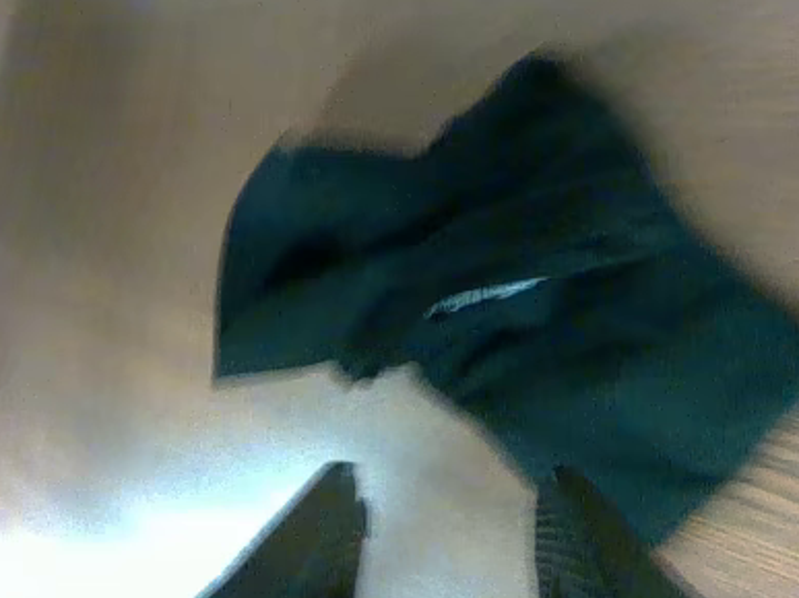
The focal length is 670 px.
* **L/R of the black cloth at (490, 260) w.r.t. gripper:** right
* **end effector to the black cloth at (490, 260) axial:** 0.245 meters
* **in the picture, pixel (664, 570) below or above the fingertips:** below
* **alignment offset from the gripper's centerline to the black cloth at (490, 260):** 0.021 meters right, 0.079 meters down
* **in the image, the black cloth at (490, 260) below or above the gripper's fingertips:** above
